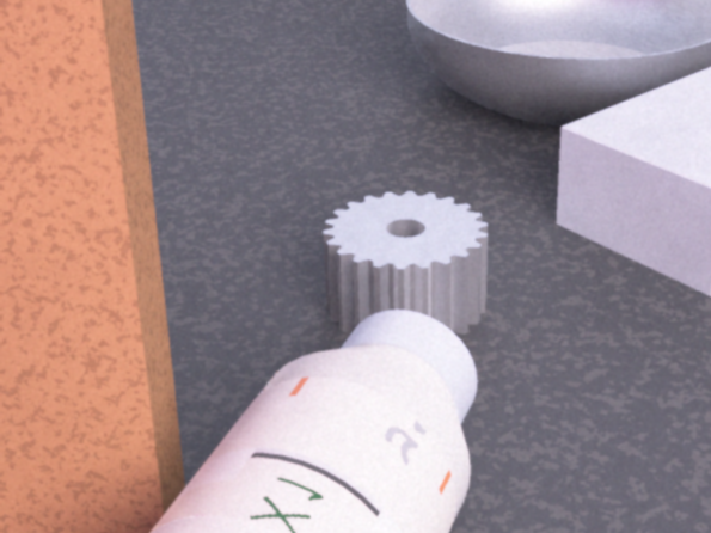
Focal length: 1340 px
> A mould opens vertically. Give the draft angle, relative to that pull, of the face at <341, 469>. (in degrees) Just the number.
66
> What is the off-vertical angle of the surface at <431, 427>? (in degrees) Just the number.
39
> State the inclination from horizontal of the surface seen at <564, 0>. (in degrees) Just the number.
55
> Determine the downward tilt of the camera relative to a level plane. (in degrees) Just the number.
30
